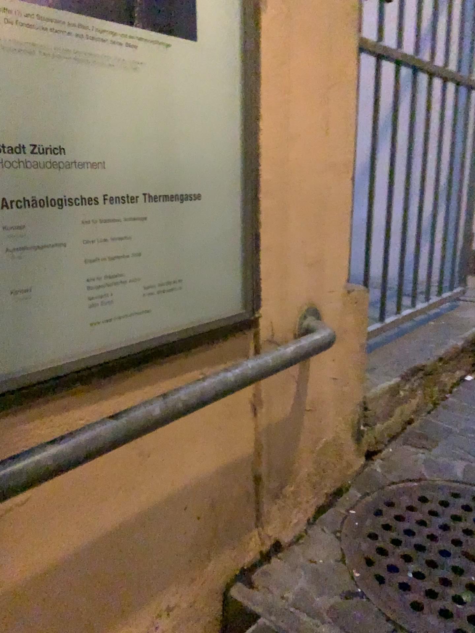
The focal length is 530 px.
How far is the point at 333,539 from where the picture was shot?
118cm

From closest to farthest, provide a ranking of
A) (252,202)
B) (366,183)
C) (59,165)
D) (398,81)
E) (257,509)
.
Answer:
(59,165) < (252,202) < (257,509) < (398,81) < (366,183)

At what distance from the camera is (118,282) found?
2.43 feet

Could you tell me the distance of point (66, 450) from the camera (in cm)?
62

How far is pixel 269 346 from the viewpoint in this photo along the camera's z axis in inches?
40.1

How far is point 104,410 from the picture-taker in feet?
2.48

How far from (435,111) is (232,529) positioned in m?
1.97

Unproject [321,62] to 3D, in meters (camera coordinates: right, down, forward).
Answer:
(0.16, -0.48, 1.01)

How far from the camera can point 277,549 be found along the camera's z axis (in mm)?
1130

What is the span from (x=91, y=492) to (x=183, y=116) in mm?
563

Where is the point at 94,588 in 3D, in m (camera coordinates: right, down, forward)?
(-0.21, 0.42, 0.80)

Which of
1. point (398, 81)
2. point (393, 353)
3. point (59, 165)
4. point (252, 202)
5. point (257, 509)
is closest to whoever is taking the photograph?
point (59, 165)

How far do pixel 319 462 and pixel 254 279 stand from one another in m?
0.53

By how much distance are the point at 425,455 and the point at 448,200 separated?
1.19 m

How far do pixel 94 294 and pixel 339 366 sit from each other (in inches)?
28.4

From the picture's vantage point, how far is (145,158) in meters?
0.73

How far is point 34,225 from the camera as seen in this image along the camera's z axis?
0.64 metres

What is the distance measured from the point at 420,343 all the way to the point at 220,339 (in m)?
1.11

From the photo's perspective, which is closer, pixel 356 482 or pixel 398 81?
pixel 356 482

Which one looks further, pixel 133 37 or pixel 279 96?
pixel 279 96

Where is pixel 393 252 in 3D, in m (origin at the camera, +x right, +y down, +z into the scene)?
(0.77, -0.28, 2.57)

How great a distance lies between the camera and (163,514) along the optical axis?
88 cm

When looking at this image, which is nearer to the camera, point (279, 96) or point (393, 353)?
point (279, 96)
